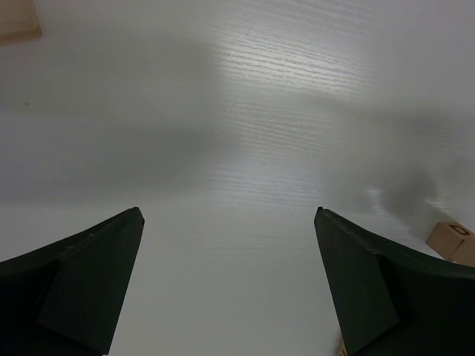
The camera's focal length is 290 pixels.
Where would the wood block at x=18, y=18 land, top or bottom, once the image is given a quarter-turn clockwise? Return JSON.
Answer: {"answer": "top"}
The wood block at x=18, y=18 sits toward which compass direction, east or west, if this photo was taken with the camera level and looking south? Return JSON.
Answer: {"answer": "east"}
